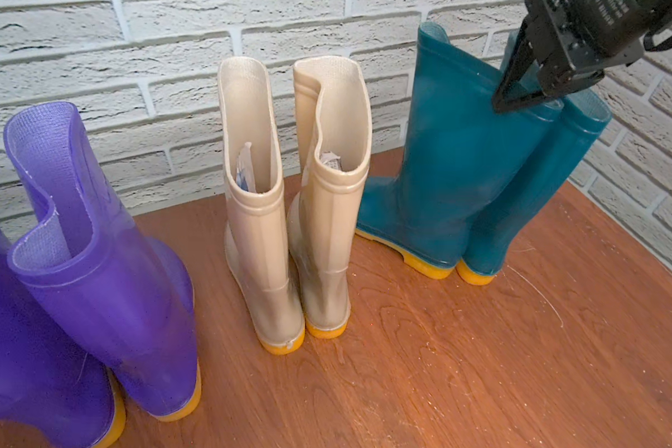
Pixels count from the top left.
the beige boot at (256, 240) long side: 0.293 m.
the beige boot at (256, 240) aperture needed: 0.042 m.
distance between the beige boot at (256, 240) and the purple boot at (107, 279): 0.098 m.
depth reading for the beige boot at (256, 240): 0.282 m.
